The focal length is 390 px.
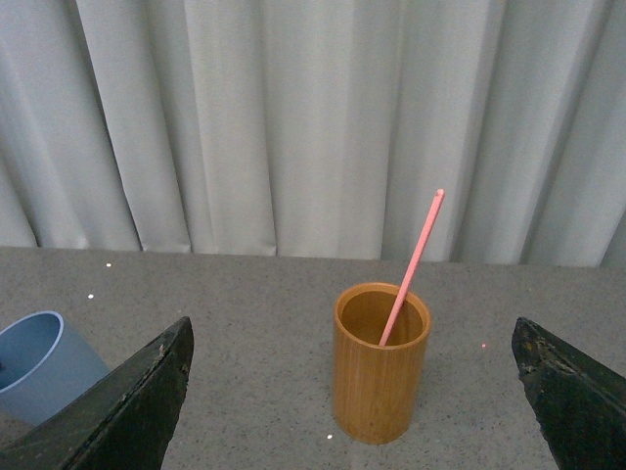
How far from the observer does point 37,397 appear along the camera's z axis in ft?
0.97

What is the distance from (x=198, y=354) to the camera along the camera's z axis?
45.5cm

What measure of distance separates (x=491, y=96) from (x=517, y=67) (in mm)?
46

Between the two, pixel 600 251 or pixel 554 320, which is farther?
pixel 600 251

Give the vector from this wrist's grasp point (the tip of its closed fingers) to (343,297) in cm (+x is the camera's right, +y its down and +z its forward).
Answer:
(1.9, 2.8, 24.5)

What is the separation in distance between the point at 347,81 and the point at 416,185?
193 mm

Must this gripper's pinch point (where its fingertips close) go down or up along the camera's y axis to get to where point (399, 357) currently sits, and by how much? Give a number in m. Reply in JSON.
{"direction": "down", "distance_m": 0.069}

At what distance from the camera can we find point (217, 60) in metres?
0.47

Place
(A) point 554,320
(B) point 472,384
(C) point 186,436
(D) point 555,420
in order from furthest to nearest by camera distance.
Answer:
(A) point 554,320 > (B) point 472,384 > (C) point 186,436 > (D) point 555,420

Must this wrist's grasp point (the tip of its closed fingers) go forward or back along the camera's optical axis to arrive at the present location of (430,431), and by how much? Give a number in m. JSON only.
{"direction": "forward", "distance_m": 0.273}

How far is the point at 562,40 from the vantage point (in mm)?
473

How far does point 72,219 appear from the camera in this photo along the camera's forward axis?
63.1 centimetres

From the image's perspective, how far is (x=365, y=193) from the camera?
57.0cm

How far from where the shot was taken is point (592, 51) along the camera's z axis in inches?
19.38

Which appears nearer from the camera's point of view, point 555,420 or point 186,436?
point 555,420

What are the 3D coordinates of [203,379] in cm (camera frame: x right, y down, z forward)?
(-12.0, 15.3, 42.4)

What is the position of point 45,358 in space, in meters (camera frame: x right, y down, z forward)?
(-0.203, 0.090, 0.293)

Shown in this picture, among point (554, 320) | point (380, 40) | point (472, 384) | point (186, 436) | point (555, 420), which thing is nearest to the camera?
point (555, 420)

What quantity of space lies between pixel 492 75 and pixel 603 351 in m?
0.38

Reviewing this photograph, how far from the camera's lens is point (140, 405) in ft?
0.24

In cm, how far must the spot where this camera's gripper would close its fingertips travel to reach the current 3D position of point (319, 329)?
40.0

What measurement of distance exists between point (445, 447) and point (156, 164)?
0.50 metres

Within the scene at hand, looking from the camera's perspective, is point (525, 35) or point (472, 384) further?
point (525, 35)

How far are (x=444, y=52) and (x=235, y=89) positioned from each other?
10.65 inches

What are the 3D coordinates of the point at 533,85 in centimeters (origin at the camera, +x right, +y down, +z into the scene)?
(29.2, -20.5, 51.2)

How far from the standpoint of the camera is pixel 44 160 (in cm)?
57.4

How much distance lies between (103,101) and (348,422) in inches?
19.08
